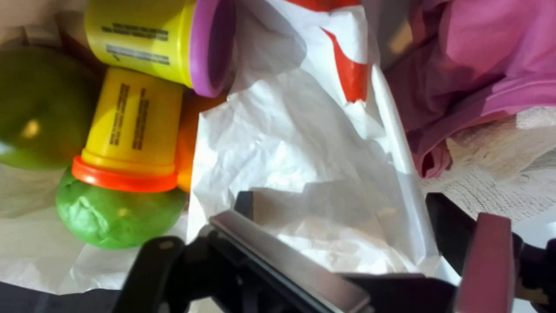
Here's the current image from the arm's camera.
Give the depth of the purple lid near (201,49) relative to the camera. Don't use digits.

thirteen centimetres

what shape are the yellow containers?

cylindrical

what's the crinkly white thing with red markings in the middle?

a plastic bag

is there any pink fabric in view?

yes, there's some pink fabric at the top right.

